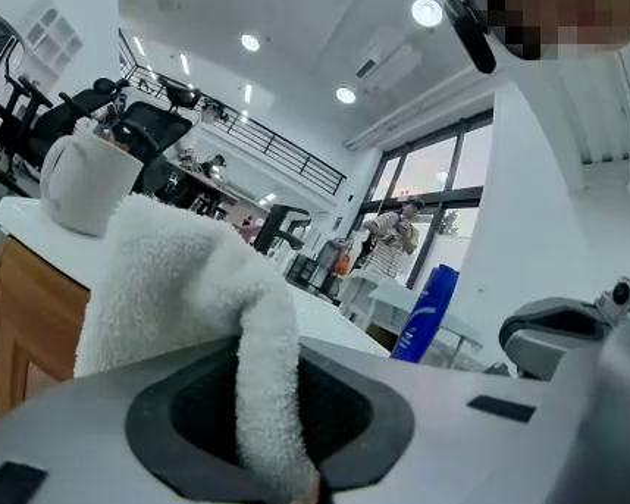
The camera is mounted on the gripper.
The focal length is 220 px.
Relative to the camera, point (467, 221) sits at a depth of 339 centimetres.
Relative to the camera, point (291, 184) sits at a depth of 622 centimetres.
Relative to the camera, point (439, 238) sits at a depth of 376 centimetres.
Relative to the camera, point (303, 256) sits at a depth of 565 centimetres.
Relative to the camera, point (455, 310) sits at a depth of 272 centimetres.
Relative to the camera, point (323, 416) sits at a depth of 7 centimetres.
